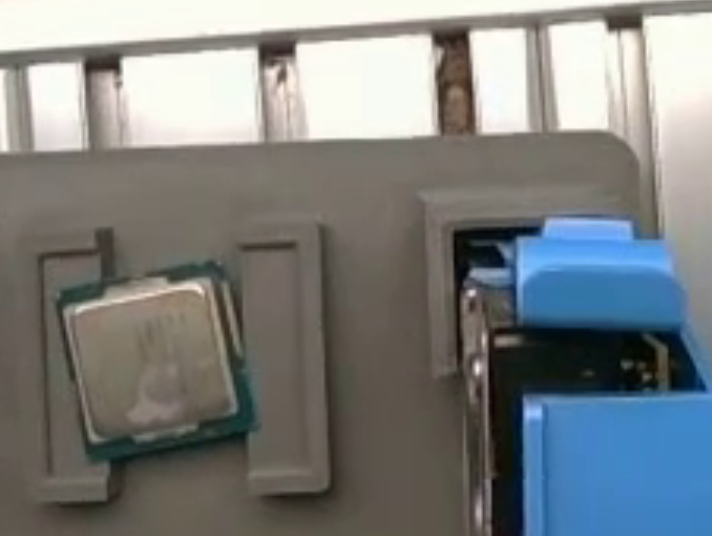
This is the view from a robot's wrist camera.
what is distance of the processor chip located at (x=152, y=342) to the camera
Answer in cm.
26.6 cm
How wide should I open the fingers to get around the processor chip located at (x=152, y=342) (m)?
0.037 m
